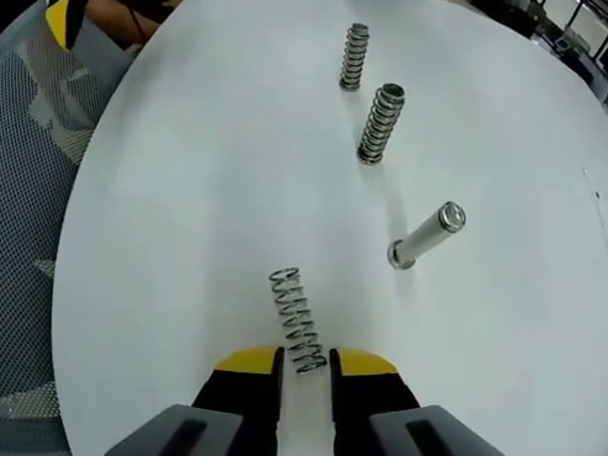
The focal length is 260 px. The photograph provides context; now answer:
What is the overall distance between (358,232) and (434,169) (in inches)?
3.02

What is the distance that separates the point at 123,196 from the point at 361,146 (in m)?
0.166

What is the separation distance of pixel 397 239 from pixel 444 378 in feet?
0.289

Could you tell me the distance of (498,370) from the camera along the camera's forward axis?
0.374 feet

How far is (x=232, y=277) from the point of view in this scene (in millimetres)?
134

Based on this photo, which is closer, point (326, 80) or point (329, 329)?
point (329, 329)

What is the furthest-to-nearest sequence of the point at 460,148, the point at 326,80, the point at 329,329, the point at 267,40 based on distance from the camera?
the point at 267,40, the point at 326,80, the point at 460,148, the point at 329,329

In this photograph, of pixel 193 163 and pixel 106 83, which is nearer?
pixel 193 163

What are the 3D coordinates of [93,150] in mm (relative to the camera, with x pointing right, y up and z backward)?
(-187, 71, -169)

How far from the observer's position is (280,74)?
0.195 m

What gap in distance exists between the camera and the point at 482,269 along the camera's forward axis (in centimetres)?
13.8

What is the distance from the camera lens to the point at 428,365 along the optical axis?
118 millimetres

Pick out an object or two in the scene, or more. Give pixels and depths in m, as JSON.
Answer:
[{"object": "loose spring", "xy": [296, 318], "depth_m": 0.127}, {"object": "end pin", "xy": [355, 54], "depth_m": 0.155}, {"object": "bare pin", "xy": [428, 233], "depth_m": 0.099}, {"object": "white table", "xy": [181, 243], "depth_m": 0.141}]

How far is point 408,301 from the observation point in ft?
0.431

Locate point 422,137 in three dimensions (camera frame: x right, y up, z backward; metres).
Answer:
(0.089, 0.068, -0.173)

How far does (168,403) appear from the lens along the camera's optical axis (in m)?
0.107

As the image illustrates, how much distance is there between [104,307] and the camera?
0.407ft

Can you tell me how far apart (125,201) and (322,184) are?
0.444ft
